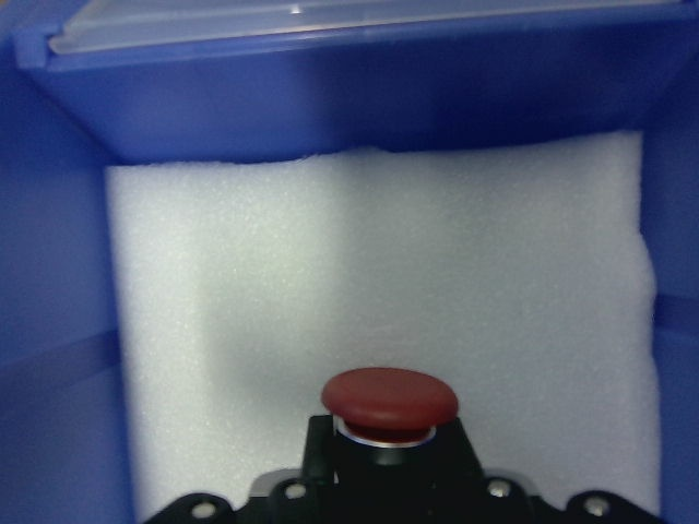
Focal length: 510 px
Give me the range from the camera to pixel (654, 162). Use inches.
~6.0 inches
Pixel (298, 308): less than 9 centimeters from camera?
no
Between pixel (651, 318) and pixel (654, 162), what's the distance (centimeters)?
~4.9 centimeters
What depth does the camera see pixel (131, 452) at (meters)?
~0.168 meters
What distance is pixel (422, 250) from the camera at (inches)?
~6.4 inches
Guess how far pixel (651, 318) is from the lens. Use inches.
~6.4 inches
